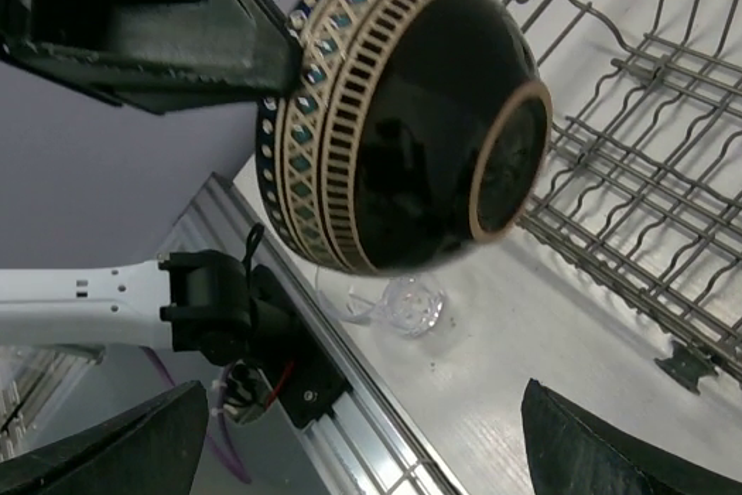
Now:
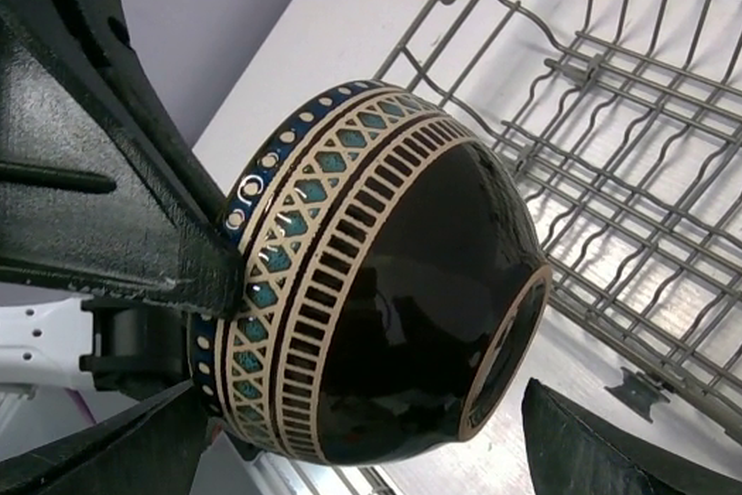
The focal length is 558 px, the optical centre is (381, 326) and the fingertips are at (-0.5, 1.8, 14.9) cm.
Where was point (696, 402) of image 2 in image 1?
out of view
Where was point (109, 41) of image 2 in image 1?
out of view
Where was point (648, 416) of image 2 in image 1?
[695, 388]
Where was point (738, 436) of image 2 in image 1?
out of view
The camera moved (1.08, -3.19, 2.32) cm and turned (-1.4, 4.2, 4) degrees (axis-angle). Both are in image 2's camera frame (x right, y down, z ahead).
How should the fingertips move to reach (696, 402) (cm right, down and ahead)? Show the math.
Same point in image 1: out of view, so can't triangulate
Depth by eye ≈ 28.2 cm
Right of the camera ≈ 16.1 cm
Down from the camera ≈ 3.9 cm
From the fingertips = (right, down, depth) - fingertips = (16.1, 3.9, 28.2) - (-0.5, 1.8, 14.9) = (16.6, 2.1, 13.3) cm
Would closing now pinch that exact spot? no
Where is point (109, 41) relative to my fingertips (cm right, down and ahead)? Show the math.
Same point in image 1: out of view, so can't triangulate
Depth by eye ≈ 13.1 cm
Right of the camera ≈ -6.5 cm
Down from the camera ≈ -6.8 cm
From the fingertips = (right, down, depth) - fingertips = (-6.5, -6.8, 13.1) - (-0.5, 1.8, 14.9) = (-6.0, -8.6, -1.8) cm
Would closing now pinch that exact spot? no
